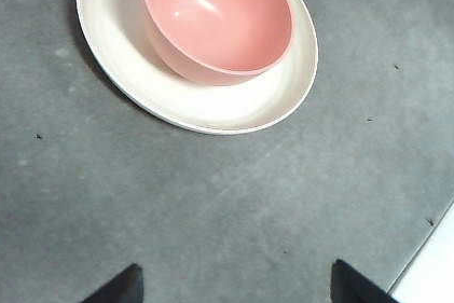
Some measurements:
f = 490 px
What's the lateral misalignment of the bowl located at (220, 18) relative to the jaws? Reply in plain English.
From here, 1.7 centimetres left.

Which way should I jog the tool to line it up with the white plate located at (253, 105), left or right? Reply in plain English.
Hmm, right.

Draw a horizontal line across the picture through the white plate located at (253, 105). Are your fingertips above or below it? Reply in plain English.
The fingertips appear below the white plate located at (253, 105) in the picture.

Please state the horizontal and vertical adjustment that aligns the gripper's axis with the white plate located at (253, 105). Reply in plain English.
Move 1.1 centimetres right and 2.9 centimetres down.

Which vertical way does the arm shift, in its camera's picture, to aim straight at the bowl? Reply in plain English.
Move the hand up.

